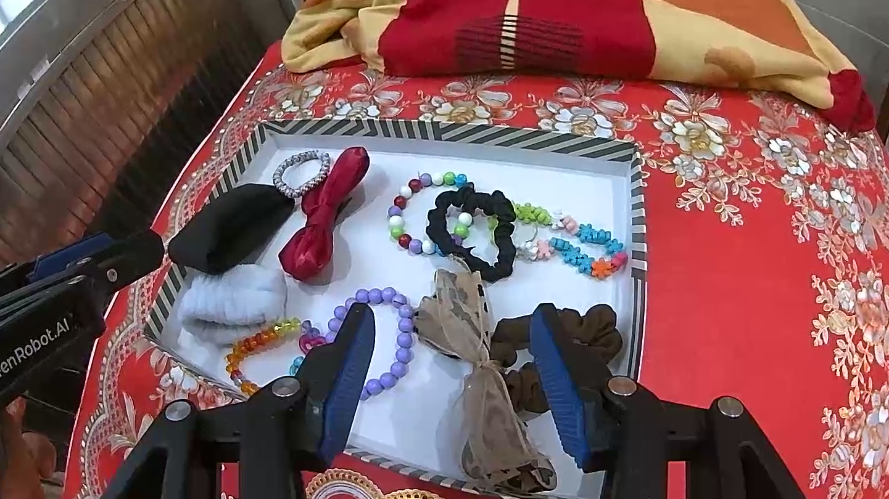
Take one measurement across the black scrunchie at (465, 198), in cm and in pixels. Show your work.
True size ≈ 5.1 cm
Edge pixels: (459, 258), (501, 192)
Size in the image = sqrt((501 - 459)^2 + (258 - 192)^2) = 78 px
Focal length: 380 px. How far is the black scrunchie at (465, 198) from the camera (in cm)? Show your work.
Depth = focal length * true size / size in the image = 380 * 5.1 / 78 = 24.8 cm
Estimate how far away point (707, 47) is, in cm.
27.7
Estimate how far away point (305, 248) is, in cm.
24.9
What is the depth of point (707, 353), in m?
0.184
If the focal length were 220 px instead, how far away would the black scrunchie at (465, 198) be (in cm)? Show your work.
Depth = focal length * true size / size in the image = 220 * 5.1 / 78 = 14.4 cm
